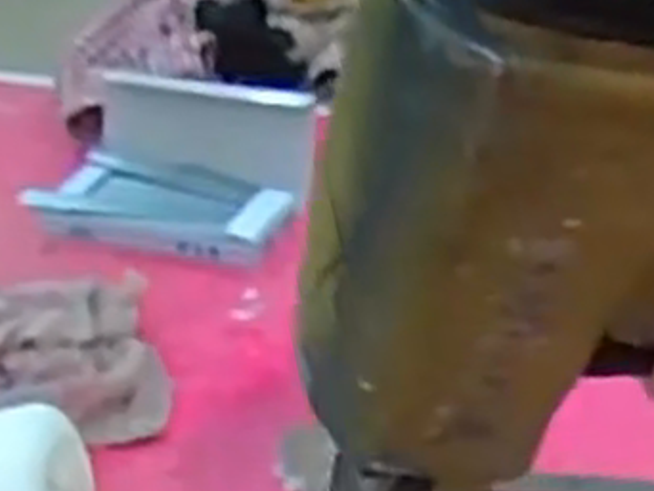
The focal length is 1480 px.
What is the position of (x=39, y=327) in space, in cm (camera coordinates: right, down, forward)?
(-12.3, 3.5, 63.1)

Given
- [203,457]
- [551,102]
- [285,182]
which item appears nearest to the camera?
[551,102]

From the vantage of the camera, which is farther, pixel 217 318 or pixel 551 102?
pixel 217 318

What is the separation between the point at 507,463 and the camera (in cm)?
28.4

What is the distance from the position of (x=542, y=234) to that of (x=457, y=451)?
4.9cm

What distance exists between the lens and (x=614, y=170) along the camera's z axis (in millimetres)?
252

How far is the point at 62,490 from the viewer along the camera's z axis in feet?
1.681

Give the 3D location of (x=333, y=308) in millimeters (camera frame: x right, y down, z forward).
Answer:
(1, 12, 278)

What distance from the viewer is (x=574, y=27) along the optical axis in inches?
9.57

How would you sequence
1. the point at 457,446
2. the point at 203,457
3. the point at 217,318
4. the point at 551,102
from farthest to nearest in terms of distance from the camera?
the point at 217,318, the point at 203,457, the point at 457,446, the point at 551,102

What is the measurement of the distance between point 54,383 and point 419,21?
1.265 ft

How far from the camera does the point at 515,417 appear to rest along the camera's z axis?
0.276 metres

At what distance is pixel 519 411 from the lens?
0.276 m

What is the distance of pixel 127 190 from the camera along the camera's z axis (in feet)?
2.561

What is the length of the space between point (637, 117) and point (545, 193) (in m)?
0.019

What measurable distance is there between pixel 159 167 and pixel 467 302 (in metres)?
0.540

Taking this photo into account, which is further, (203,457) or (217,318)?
(217,318)

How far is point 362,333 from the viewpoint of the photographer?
270 millimetres

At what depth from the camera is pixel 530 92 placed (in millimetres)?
240

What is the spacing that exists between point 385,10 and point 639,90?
0.046 m

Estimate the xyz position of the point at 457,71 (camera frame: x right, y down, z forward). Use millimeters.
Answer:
(21, -28, 238)

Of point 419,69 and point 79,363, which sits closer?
point 419,69

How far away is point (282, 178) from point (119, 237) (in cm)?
8.8
